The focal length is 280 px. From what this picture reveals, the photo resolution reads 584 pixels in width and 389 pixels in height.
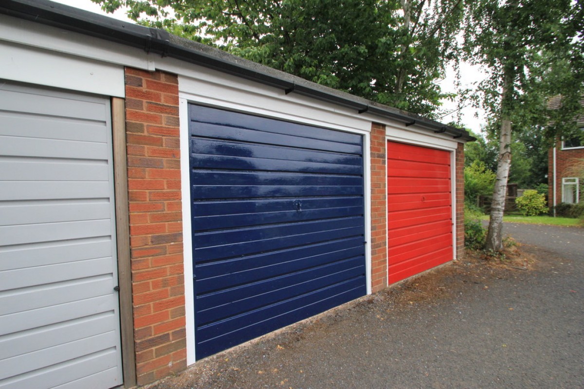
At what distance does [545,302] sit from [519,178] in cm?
2836

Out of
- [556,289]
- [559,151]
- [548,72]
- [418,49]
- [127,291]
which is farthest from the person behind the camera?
[559,151]

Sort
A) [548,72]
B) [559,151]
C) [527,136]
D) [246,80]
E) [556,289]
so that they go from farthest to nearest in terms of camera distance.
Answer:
[527,136]
[559,151]
[548,72]
[556,289]
[246,80]

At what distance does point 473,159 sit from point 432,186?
2797 centimetres

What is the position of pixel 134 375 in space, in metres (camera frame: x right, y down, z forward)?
(-1.23, 1.42, 2.21)

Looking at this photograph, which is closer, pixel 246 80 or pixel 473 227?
pixel 246 80

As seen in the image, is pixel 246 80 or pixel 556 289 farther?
pixel 556 289

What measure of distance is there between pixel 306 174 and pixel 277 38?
19.3 ft

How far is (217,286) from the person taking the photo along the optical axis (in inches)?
107

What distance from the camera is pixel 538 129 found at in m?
7.00

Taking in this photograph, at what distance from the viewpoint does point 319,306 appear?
3.63m

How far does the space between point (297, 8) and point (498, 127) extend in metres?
5.67

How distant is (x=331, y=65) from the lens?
24.8 feet

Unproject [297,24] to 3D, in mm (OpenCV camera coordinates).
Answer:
(149, -4533, 7484)

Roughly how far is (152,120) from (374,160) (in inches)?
122

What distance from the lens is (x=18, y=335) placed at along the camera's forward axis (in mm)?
1840

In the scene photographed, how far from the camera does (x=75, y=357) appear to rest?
202 centimetres

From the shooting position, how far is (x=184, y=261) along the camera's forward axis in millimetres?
2463

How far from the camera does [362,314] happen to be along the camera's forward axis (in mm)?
3637

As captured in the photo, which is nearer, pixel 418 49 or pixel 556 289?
pixel 556 289

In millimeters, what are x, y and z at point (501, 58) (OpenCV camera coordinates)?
(4262, -2784, 5742)

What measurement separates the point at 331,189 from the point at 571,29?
5.91 meters

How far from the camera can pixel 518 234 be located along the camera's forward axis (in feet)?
31.9
